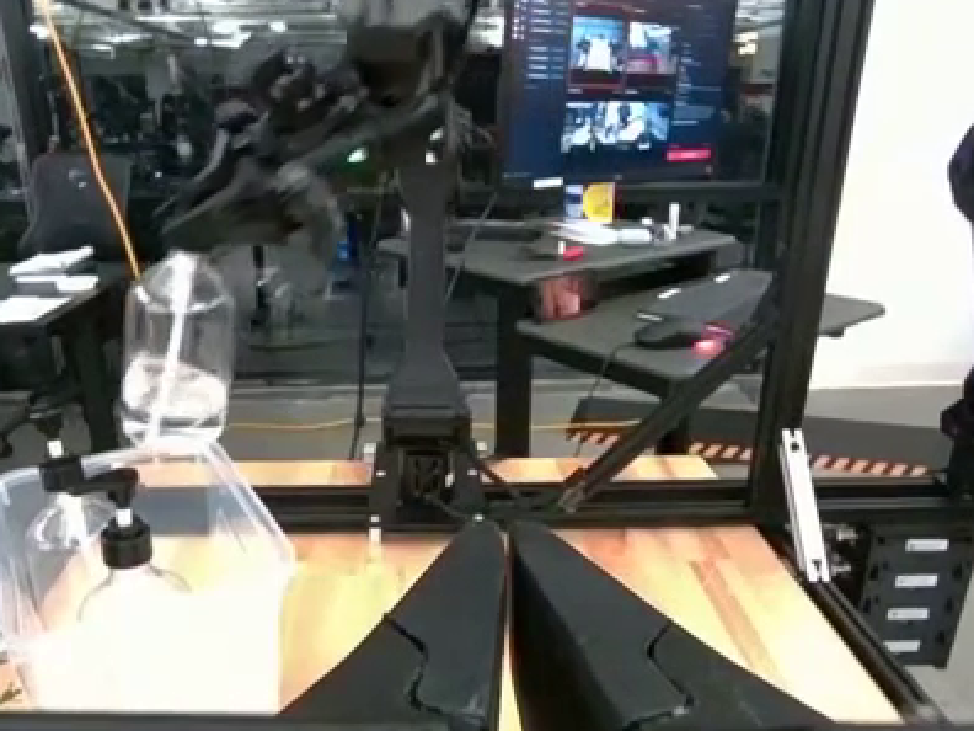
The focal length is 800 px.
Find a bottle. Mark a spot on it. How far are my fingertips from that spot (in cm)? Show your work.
Where the fingertips would meet: at (506, 557), depth: about 11.0 cm
Bottle: at (175, 380), depth: about 53.8 cm
Ahead = object depth - fingertip depth = 53.8 - 11.0 = 42.8 cm
Right of the fingertips: about -18.3 cm
Down from the fingertips: about -4.5 cm
Total distance = sqrt(ahead^2 + right^2 + down^2) = sqrt(42.8^2 + (-18.3)^2 + (-4.5)^2) = 46.8 cm
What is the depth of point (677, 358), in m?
1.17
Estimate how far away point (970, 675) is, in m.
1.88
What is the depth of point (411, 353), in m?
0.78
